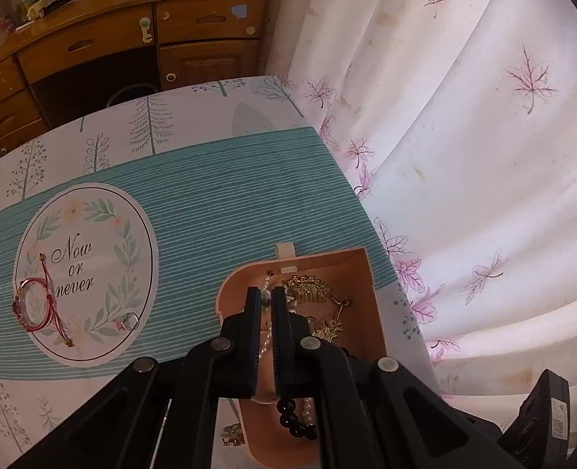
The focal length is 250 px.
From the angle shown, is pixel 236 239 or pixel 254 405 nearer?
pixel 254 405

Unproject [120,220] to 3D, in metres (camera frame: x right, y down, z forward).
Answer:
(-0.175, -0.014, 0.220)

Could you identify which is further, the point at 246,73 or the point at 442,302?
the point at 246,73

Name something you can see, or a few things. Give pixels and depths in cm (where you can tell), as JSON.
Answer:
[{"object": "red string bracelet", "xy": [38, 307]}, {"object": "pink jewelry box", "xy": [372, 295], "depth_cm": 20.7}]

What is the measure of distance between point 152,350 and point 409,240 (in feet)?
1.292

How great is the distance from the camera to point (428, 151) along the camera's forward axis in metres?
0.271

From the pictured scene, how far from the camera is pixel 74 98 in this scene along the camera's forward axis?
537 mm

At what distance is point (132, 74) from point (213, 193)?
721 mm

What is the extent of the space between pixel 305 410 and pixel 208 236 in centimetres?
19.2

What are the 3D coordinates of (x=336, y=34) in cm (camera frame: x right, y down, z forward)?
(11.0, -40.9, 39.2)

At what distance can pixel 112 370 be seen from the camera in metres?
0.164

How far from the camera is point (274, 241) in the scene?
0.253 m

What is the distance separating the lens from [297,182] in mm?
288

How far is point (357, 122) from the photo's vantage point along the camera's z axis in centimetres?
43.3

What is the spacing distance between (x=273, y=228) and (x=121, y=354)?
0.198m

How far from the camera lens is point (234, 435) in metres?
0.170

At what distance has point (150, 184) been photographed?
244 mm
